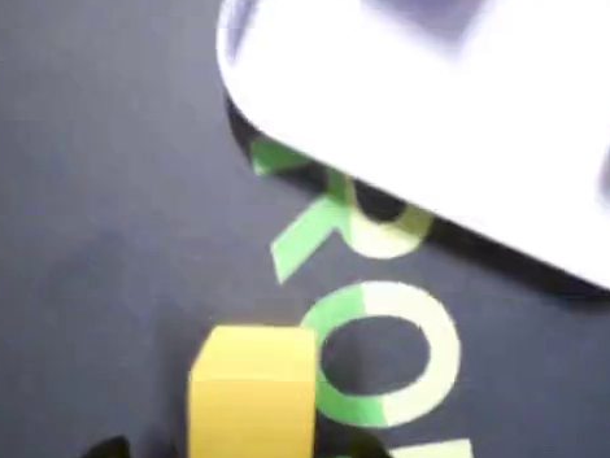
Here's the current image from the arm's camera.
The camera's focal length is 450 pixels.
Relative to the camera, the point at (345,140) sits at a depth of 121 mm.
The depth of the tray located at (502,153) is 122 mm.
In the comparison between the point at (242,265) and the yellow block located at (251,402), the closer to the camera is the yellow block located at (251,402).
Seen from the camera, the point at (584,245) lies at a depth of 125 mm.
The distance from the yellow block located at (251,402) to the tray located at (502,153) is 89 mm.
